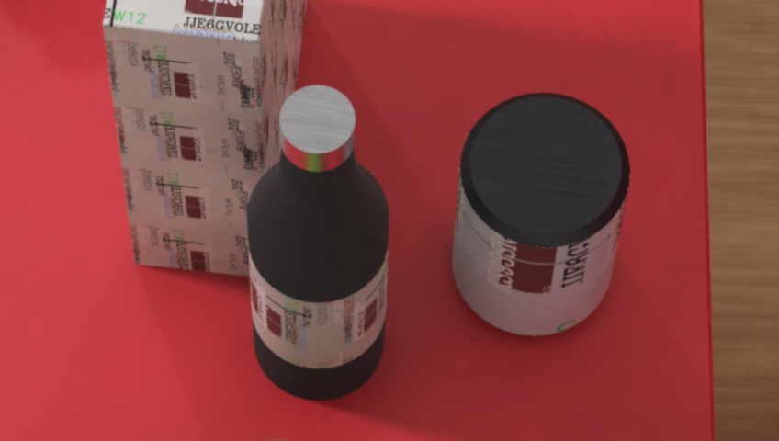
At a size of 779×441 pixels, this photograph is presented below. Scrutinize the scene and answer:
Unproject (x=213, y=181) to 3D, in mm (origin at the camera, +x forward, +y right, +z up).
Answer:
(1444, -76, 17)

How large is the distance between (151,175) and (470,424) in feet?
0.62

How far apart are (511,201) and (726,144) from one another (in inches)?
41.75

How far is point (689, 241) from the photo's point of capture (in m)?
1.55

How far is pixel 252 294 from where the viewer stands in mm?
1456

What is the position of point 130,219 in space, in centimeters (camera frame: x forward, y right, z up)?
(149.1, -11.6, 0.1)

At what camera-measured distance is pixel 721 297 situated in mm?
2423

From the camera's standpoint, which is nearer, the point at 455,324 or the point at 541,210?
the point at 541,210

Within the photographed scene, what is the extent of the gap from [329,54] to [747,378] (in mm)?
884

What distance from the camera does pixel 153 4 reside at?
1.32 metres

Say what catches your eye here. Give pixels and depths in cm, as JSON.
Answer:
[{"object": "can", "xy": [538, 213], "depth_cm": 143.1}]

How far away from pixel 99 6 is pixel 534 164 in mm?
264

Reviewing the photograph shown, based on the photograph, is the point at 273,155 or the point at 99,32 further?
the point at 99,32

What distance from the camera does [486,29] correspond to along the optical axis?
1591 millimetres

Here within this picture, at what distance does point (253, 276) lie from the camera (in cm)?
142.8

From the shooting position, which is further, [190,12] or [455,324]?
[455,324]

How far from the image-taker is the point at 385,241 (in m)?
1.40

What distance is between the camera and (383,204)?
54.85 inches
